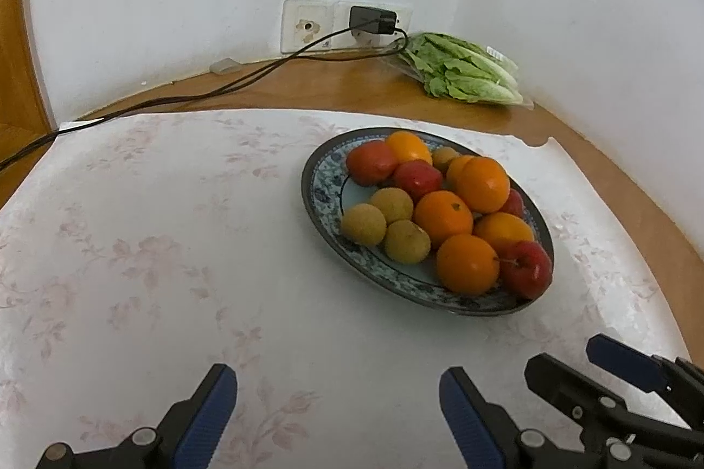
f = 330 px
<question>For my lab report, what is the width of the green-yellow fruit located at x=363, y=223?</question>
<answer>0.024 m</answer>
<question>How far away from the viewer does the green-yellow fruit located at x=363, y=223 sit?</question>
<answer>0.170 m</answer>
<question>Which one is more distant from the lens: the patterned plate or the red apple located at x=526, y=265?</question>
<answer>The patterned plate</answer>
